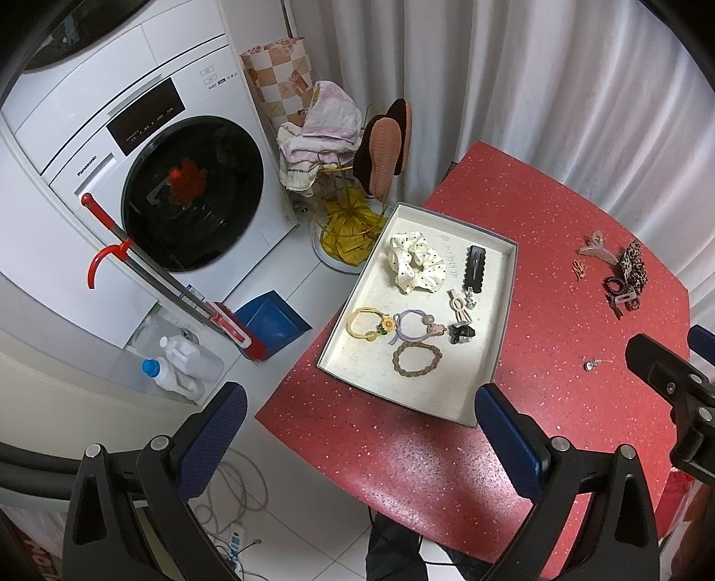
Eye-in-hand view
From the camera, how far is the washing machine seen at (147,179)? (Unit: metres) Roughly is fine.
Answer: 0.49
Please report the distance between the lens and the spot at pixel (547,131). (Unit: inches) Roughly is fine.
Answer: 20
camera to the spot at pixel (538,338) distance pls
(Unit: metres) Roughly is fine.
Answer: 0.36
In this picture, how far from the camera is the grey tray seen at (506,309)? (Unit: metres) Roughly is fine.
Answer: 0.35
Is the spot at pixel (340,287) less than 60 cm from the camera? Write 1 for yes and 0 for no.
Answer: 0
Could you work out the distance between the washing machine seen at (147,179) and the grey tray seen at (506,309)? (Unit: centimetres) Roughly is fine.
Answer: 82
